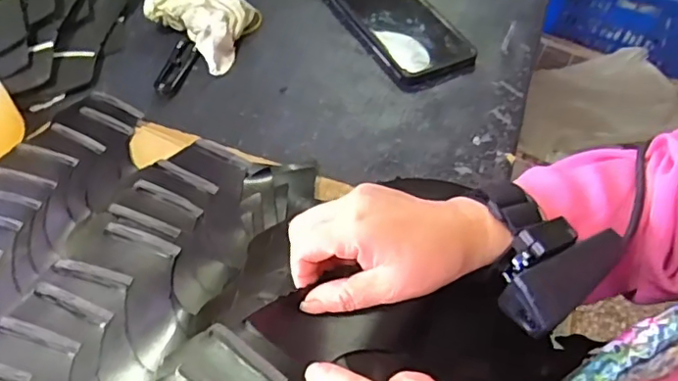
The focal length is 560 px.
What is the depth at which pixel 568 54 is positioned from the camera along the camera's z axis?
4.310 ft

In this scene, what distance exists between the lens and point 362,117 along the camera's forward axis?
463 mm

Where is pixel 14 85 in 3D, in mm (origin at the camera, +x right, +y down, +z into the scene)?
(-259, -84, 438)

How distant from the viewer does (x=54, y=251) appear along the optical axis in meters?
0.34

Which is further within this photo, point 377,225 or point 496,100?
point 496,100

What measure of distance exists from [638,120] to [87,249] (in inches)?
51.03

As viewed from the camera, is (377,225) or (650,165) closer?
(377,225)

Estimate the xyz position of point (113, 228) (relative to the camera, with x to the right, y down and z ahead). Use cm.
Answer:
(-14.3, 2.4, 35.3)

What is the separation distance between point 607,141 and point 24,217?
4.218ft

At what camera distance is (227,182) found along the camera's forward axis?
15.09 inches

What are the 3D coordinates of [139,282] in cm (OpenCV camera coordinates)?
(-11.8, 5.4, 33.2)

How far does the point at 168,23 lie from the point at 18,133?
0.16m

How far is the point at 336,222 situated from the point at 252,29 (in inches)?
10.81

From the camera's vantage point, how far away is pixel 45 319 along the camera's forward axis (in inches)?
12.47

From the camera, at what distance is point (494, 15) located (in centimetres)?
55.2

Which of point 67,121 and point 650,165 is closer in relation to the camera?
point 650,165

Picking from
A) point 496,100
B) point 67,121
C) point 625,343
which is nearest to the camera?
point 625,343

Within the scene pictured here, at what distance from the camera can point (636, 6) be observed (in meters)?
1.31

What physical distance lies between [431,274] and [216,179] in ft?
0.53

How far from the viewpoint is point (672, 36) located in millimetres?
1275

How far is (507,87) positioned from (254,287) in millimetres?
284

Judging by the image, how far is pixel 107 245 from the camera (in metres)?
0.34

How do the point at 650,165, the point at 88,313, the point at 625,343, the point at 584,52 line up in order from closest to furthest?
the point at 625,343 → the point at 88,313 → the point at 650,165 → the point at 584,52
